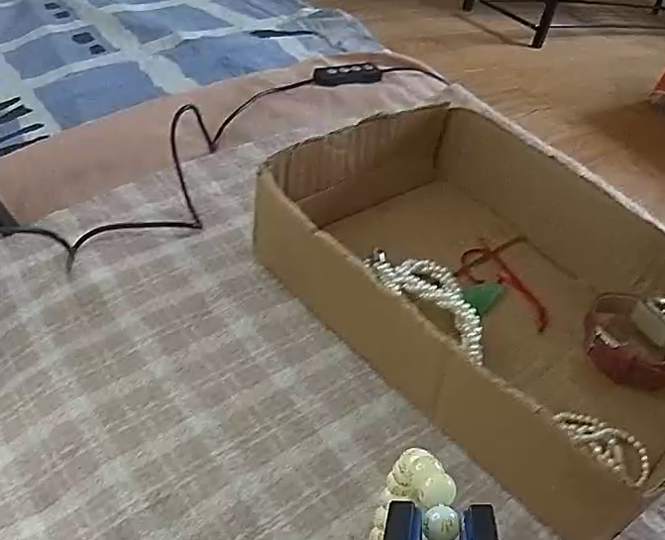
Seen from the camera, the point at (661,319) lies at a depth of 315 mm.
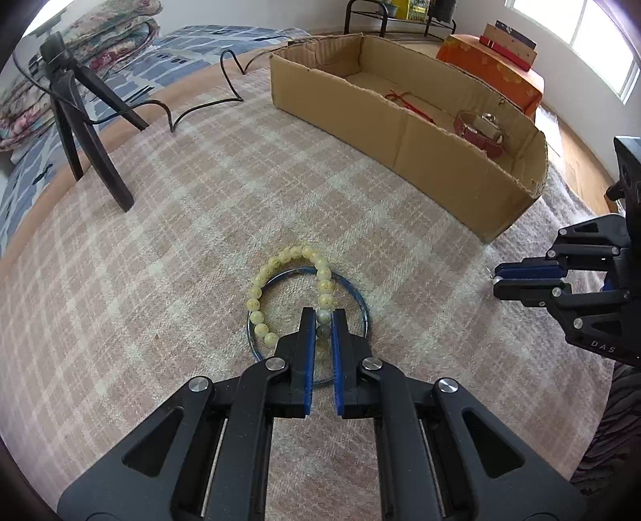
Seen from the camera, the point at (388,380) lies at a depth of 71 mm.
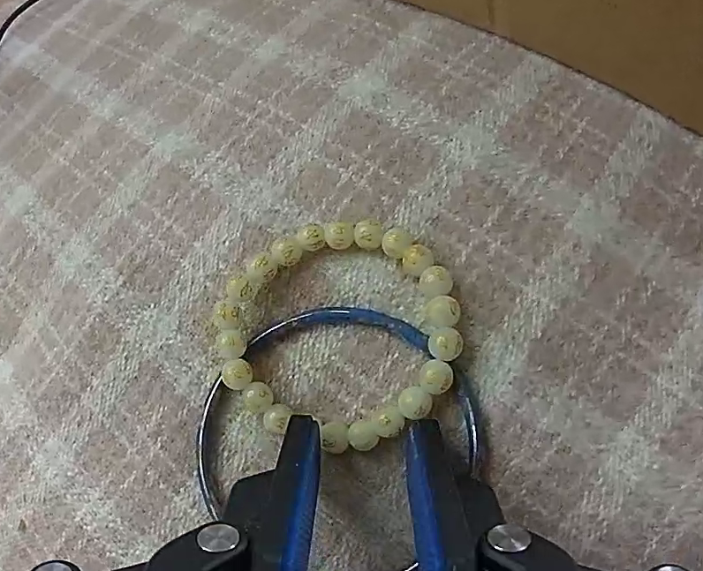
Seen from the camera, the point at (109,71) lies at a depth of 188 mm.
